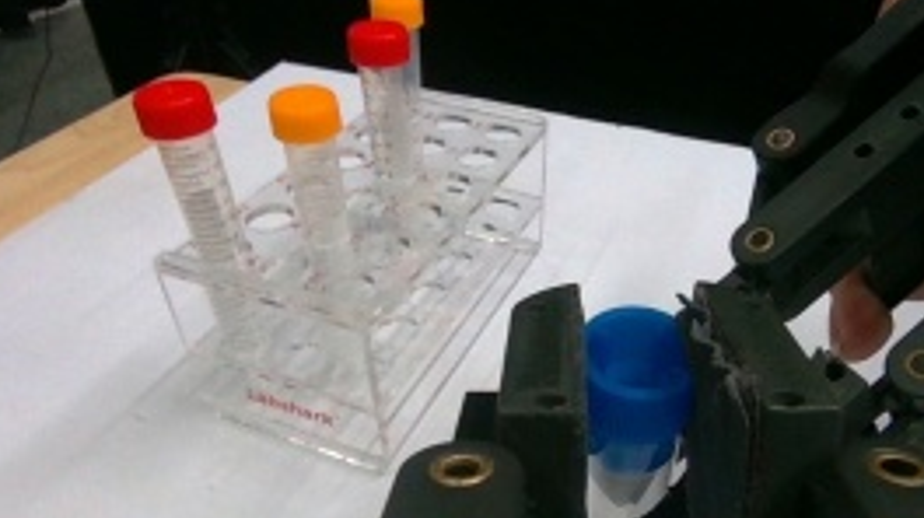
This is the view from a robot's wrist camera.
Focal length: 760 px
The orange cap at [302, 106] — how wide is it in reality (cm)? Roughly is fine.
I'd put it at 2 cm.
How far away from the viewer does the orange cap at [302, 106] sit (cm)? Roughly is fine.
23 cm.
